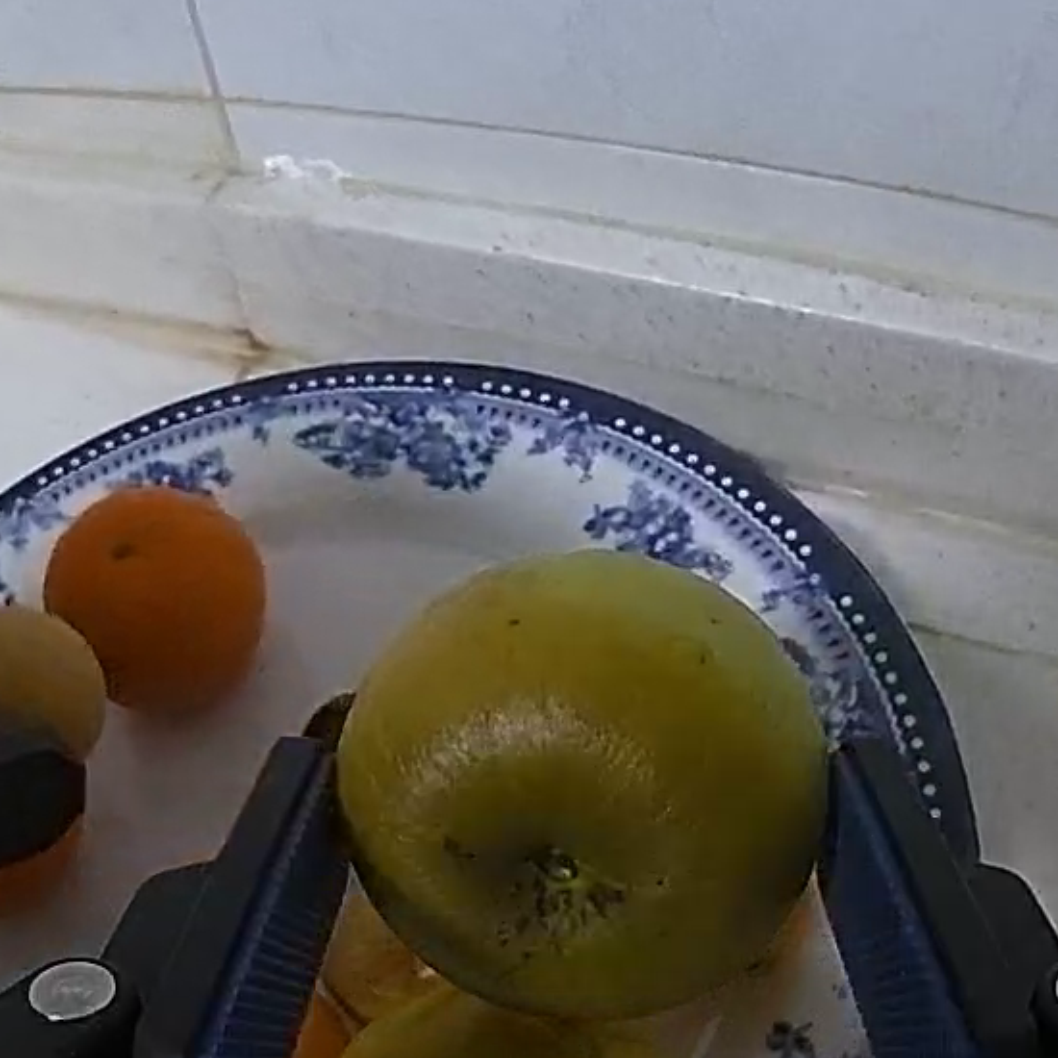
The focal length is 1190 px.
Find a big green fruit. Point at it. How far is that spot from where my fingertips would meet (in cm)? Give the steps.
Where the fingertips would meet: at (592, 768), depth ≈ 12.9 cm
Big green fruit: at (579, 766), depth ≈ 10.1 cm
Ahead = object depth − fingertip depth = 10.1 − 12.9 = -2.8 cm
Right of the fingertips ≈ -0.1 cm
Down from the fingertips ≈ -0.8 cm
Distance = √(ahead² + right² + down²) = √((-2.8)² + (-0.1)² + (-0.8)²) = 2.9 cm
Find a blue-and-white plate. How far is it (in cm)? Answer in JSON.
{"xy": [376, 479], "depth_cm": 23.6}
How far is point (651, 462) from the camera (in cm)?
22.5
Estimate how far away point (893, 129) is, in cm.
19.1
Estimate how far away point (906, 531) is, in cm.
22.3
